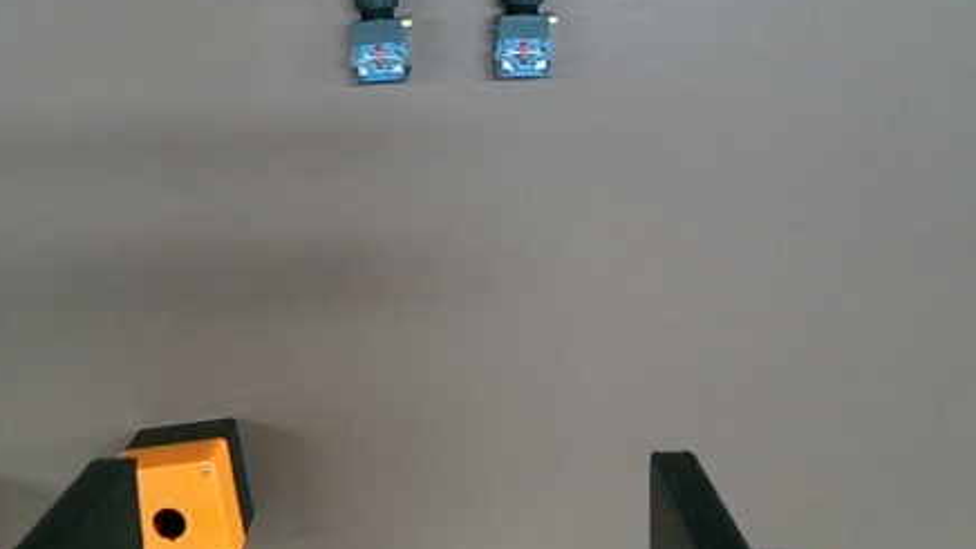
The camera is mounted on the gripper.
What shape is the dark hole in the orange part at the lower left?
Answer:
Round
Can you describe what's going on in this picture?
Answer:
The view shows a mostly bare, plain grey surface. Two similar dark items with blue patterned ends sit side by side at the top edge, and parts of a gripper, black with some orange, reach in from the bottom.
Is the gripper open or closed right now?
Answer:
The gripper is open, with a wide gap between its two sides.
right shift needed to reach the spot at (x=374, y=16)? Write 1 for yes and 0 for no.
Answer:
0
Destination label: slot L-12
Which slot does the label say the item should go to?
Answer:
The label says it should go to slot L-12.
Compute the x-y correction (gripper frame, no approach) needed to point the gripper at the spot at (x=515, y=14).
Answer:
55 mm to the right, then 102 mm up
